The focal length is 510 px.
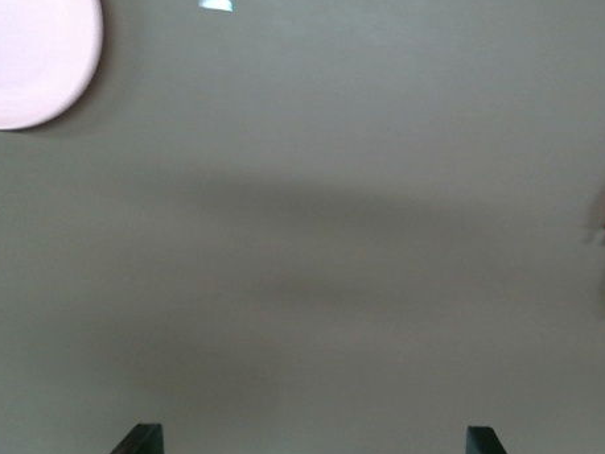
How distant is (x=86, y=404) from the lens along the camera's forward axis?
58.8 cm

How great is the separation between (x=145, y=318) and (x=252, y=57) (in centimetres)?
29.1

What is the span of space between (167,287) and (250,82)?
0.740 ft

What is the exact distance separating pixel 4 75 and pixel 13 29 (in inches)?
1.65

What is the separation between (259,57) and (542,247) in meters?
0.341

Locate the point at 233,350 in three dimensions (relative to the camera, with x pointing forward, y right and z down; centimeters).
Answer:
(56.1, -7.5, 13.5)

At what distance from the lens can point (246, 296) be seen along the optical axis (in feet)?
1.785

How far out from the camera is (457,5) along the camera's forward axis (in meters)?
0.459

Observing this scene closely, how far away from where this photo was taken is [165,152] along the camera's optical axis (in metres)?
0.508

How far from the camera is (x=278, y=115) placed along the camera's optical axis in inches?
19.43

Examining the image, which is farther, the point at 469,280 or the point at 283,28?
the point at 469,280

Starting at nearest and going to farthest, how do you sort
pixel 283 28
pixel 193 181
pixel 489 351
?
1. pixel 283 28
2. pixel 193 181
3. pixel 489 351

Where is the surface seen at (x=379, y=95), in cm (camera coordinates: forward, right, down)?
(48.4, 7.3, -12.4)

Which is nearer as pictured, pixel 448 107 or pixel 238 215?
pixel 448 107

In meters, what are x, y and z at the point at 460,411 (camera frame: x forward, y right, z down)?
(0.569, 0.182, 0.213)

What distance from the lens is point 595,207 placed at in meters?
0.500

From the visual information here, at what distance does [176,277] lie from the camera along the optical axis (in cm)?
54.2

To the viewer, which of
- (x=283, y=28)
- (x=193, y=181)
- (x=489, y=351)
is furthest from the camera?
(x=489, y=351)

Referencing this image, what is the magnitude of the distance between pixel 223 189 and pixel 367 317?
20.1 cm

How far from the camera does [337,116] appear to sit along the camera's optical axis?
1.611ft

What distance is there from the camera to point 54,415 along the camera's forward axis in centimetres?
59.3

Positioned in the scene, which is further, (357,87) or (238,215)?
(238,215)

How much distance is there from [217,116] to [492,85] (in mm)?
262
